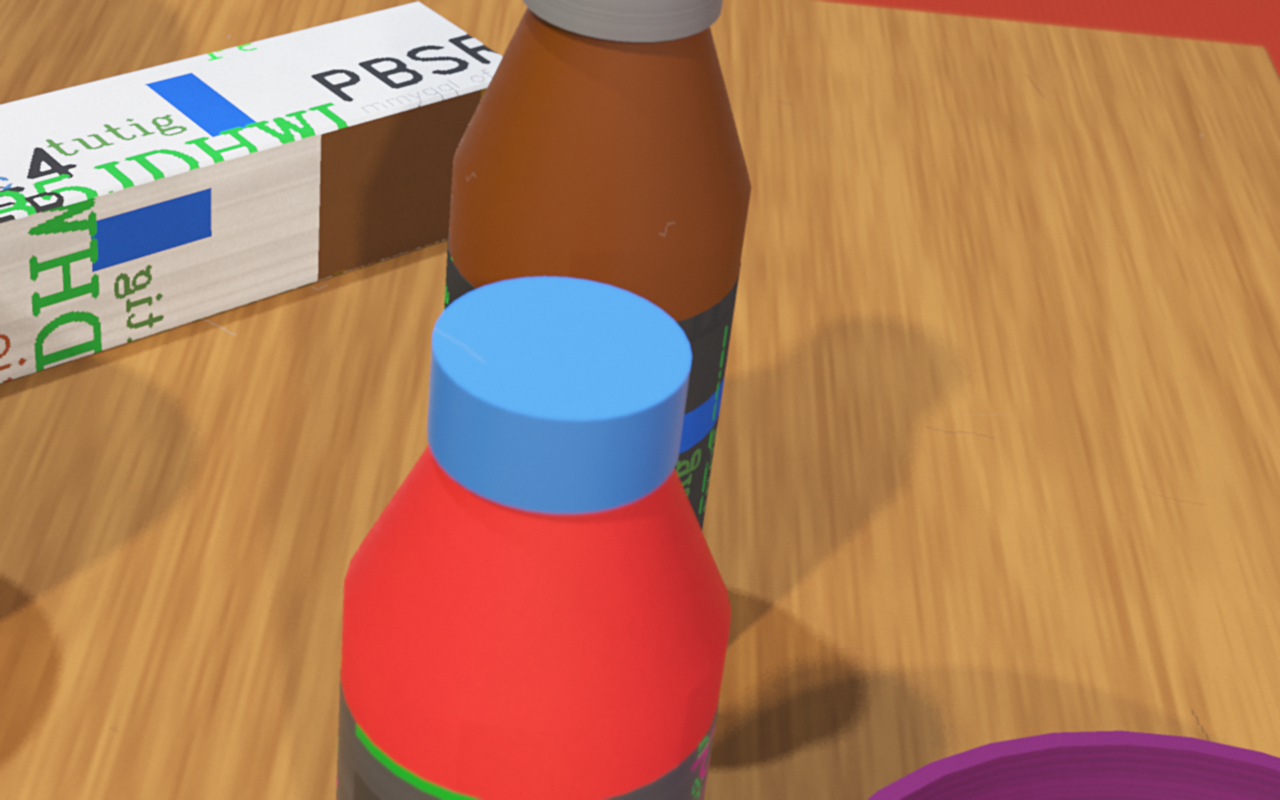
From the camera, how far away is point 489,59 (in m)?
0.510

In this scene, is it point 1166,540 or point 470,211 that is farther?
point 1166,540

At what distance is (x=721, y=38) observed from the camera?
620 mm

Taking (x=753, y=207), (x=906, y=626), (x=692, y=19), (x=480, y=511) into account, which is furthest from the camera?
(x=753, y=207)

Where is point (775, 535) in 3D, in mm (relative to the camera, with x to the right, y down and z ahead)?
(26, 26, 438)

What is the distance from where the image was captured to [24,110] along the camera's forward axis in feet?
1.541

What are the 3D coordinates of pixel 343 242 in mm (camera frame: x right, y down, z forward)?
(-65, -34, 496)

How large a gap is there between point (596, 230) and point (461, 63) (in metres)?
0.187

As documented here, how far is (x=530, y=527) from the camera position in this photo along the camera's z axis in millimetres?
259

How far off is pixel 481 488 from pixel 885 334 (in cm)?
25.7

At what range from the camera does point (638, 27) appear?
0.320m

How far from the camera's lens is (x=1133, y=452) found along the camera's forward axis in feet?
1.555

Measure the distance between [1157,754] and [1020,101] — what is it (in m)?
0.303

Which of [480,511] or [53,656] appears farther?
[53,656]

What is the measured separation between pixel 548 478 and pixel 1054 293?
29.3 centimetres

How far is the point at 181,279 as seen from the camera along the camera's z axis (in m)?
0.470

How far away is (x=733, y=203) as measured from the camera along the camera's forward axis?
34.1 centimetres
